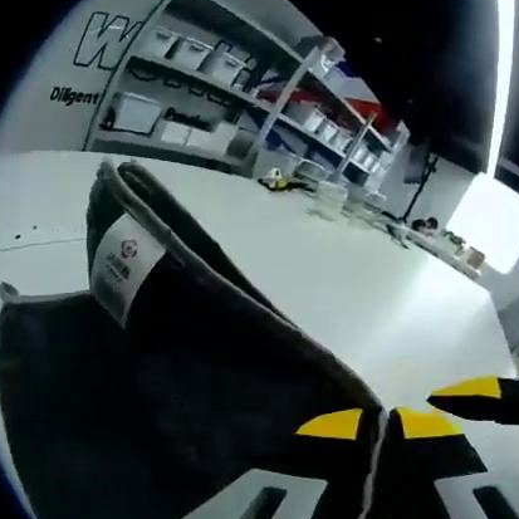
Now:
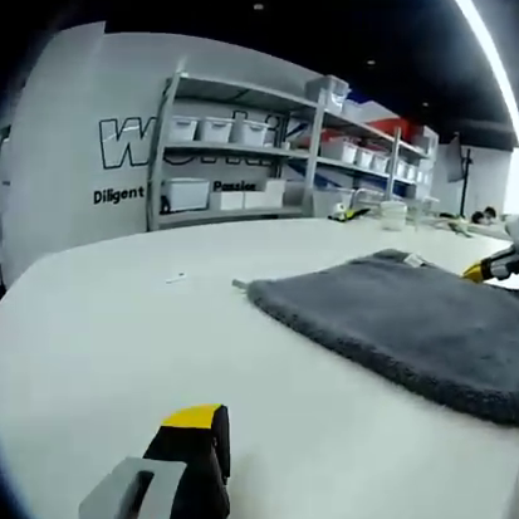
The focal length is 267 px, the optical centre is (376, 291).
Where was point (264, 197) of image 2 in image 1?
[210, 139]
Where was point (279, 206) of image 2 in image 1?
[221, 153]
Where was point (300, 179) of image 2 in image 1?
[254, 131]
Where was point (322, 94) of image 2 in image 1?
[313, 53]
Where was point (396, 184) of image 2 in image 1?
[349, 166]
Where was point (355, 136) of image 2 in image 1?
[327, 106]
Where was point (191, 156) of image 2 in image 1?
[156, 74]
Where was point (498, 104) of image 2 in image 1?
[484, 126]
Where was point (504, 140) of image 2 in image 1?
[474, 161]
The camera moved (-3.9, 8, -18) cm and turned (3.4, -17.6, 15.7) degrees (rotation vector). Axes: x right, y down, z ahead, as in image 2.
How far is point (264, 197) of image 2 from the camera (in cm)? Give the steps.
Match in image 1: (210, 139)
Lens distortion: too large to triangulate
Depth by eye ≈ 230.5 cm
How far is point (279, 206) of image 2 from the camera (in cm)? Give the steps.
Match in image 1: (221, 153)
Lens distortion: too large to triangulate
Depth by eye ≈ 246.1 cm
